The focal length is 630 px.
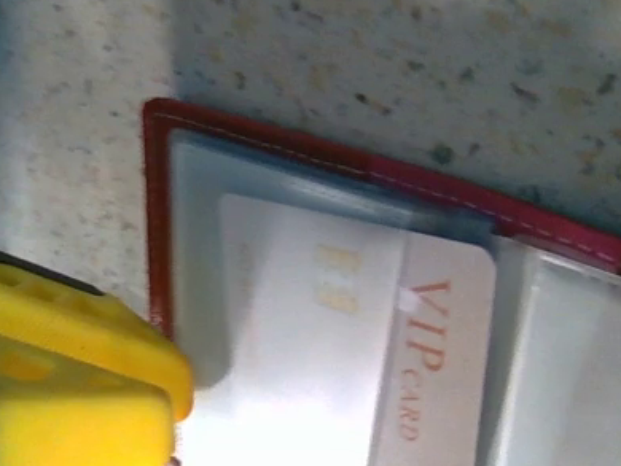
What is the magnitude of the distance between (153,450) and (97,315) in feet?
0.132

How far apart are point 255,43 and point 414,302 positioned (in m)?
0.058

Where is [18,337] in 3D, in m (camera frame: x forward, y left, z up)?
(0.135, 0.066, -0.024)

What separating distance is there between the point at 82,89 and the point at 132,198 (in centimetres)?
3.2

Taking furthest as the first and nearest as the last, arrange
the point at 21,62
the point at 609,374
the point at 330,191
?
the point at 21,62 > the point at 330,191 > the point at 609,374

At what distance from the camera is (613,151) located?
0.271ft

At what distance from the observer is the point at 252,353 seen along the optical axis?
0.123 meters

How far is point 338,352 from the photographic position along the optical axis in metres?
0.107

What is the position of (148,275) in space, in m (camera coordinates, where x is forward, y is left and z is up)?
(0.151, 0.040, -0.011)

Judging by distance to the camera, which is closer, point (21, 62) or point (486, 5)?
point (486, 5)

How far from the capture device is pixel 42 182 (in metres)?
0.196

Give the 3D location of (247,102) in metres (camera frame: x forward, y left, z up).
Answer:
(0.125, 0.013, 0.026)

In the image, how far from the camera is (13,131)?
0.659 feet

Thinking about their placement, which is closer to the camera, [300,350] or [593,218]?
[593,218]

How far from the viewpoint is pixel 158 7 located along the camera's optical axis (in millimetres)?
135

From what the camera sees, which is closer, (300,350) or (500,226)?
(500,226)

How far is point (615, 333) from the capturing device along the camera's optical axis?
0.080m

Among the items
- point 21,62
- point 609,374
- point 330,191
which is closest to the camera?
point 609,374

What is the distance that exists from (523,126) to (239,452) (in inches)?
3.58

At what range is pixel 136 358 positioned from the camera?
0.135 meters

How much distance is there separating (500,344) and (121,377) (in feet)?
0.224

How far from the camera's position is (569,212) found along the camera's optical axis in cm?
8.8

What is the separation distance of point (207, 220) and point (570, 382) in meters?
0.070
